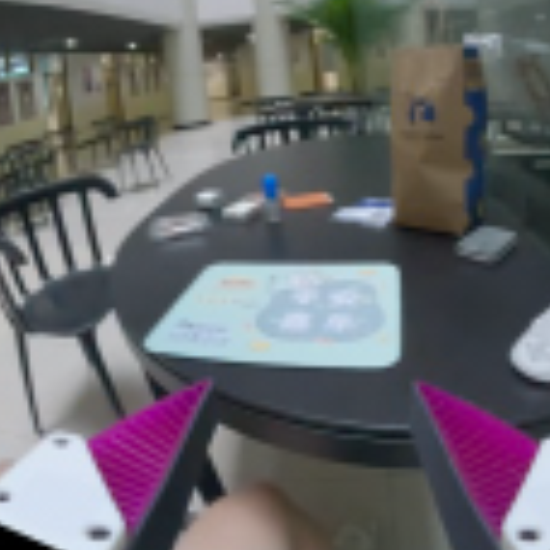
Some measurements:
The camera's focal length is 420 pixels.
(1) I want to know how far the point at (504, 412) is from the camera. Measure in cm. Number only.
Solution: 28.2
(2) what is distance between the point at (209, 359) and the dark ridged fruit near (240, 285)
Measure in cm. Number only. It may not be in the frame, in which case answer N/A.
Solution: N/A
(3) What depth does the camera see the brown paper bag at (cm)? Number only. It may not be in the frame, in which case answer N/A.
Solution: 57.1
